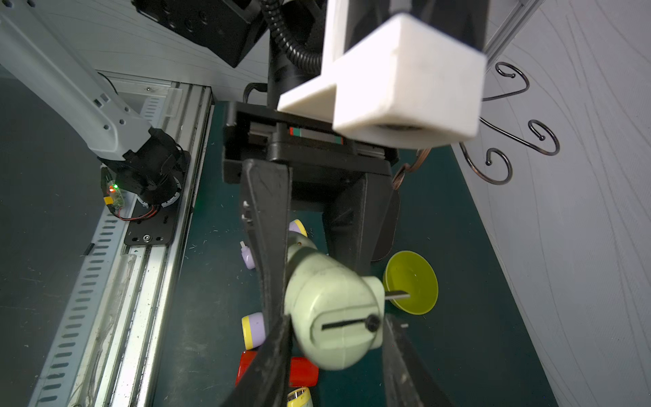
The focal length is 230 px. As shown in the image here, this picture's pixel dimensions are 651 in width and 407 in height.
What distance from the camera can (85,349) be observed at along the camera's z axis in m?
0.33

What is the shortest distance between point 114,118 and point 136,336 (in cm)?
29.8

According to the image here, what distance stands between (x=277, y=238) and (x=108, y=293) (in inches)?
17.19

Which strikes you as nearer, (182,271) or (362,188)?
(362,188)

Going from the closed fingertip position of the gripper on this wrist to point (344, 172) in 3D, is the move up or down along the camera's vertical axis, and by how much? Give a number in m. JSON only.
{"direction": "up", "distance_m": 0.064}

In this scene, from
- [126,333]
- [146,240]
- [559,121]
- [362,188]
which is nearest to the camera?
[362,188]

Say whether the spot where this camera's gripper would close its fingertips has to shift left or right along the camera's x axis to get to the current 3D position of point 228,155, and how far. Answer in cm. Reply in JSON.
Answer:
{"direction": "left", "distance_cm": 6.0}

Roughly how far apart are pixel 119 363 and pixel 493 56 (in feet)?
3.25

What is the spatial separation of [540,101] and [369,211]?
63.4 cm

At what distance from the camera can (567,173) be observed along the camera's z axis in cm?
47.3

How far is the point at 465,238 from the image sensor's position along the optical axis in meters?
0.60

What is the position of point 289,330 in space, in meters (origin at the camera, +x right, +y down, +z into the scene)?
(-0.017, 0.049, 0.090)

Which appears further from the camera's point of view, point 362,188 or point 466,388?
point 466,388

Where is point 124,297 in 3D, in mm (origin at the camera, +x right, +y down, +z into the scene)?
(-335, 149, 365)

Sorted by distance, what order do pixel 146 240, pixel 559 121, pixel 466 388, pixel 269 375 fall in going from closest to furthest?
1. pixel 269 375
2. pixel 146 240
3. pixel 466 388
4. pixel 559 121

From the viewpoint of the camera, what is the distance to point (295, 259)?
115 mm

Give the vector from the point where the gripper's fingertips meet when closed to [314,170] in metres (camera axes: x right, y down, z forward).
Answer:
(-0.011, -0.065, 0.031)

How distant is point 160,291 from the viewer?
38.0cm

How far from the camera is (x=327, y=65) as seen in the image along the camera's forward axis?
0.08 meters

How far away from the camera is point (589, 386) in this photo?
436 millimetres

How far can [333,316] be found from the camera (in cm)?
8.7

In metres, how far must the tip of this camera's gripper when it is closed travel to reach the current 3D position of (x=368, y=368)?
0.40

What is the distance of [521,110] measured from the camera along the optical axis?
55.7 cm

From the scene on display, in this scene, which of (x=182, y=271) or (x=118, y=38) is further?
(x=118, y=38)

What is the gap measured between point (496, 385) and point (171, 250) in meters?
0.67

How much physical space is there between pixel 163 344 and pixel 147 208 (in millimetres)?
224

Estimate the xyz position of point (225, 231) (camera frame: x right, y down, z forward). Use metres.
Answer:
(-0.216, 0.061, 0.455)
